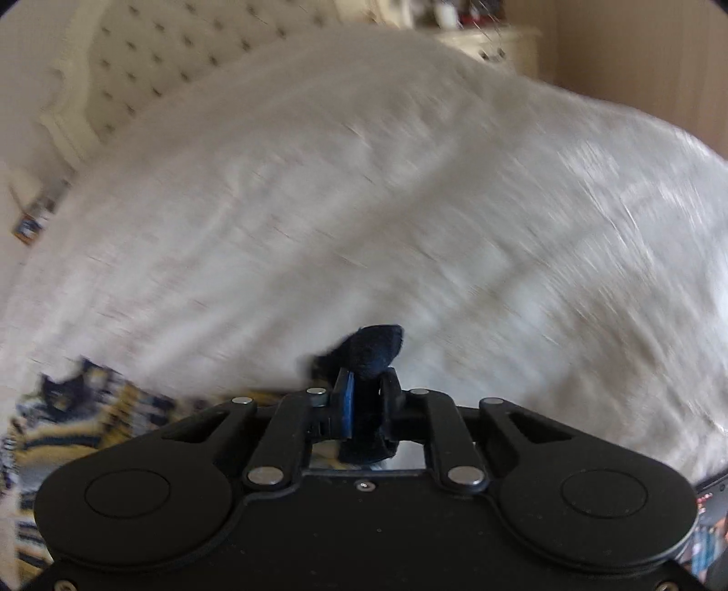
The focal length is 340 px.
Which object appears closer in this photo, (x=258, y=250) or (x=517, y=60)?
(x=258, y=250)

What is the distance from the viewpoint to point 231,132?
689 millimetres

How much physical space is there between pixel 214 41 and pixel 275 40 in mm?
290

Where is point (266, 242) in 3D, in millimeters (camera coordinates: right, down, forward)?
(-127, -67, 402)

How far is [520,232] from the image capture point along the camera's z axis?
0.660ft

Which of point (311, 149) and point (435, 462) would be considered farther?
point (311, 149)

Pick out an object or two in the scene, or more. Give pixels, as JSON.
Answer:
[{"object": "navy cuff", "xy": [375, 351]}]

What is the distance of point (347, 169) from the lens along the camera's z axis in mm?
446

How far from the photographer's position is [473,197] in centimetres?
24.1

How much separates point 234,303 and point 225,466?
31.8cm

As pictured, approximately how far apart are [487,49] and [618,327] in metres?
1.26

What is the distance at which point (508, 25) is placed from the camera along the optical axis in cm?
94.1

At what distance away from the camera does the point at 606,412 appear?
13.4 centimetres

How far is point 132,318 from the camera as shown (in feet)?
1.31

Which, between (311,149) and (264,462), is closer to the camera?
(264,462)

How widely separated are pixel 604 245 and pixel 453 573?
198mm

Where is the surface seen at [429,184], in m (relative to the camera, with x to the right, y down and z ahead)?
(0.069, -0.128, 0.366)

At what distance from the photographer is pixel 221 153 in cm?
63.5
